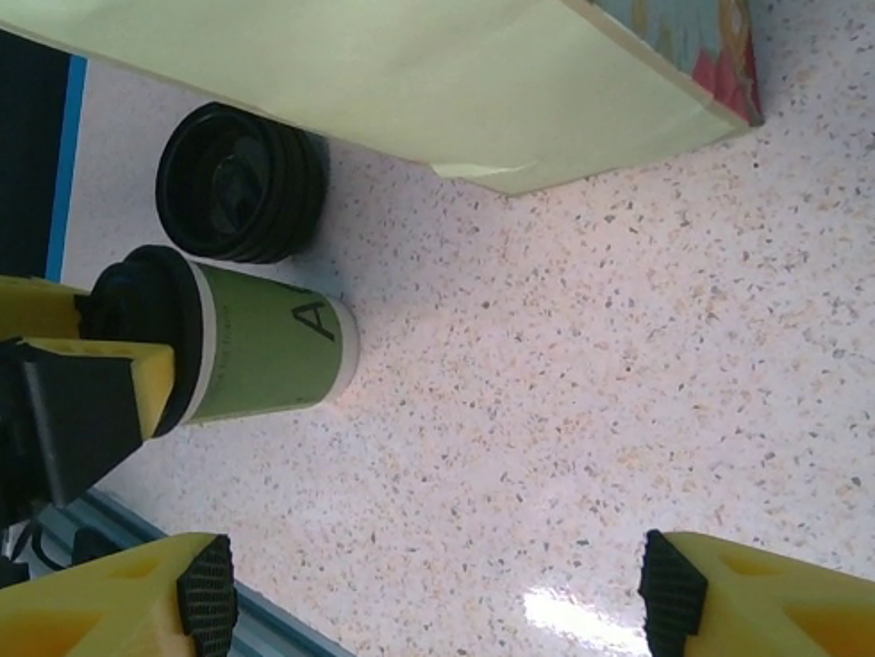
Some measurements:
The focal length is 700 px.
* **end effector tip to the cup @ [259, 349] distance:** 25.0 cm.
